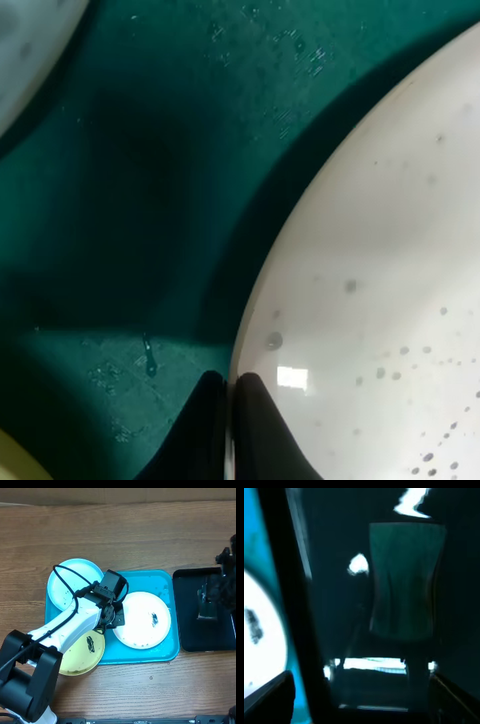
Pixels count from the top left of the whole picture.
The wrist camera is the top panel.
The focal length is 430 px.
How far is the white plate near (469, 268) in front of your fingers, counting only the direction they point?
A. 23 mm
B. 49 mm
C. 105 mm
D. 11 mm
A
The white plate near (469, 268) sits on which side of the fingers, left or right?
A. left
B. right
B
